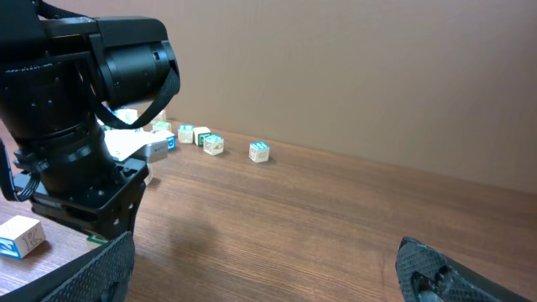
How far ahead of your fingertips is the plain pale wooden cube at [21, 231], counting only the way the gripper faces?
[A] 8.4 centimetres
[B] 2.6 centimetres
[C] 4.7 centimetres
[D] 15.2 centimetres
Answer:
D
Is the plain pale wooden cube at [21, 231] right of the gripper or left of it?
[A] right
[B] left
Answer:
B
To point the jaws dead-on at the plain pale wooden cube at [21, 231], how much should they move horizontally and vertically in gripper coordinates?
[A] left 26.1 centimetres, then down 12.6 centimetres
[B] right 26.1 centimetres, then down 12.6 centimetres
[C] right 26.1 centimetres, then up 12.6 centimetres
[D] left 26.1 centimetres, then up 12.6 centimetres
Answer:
A
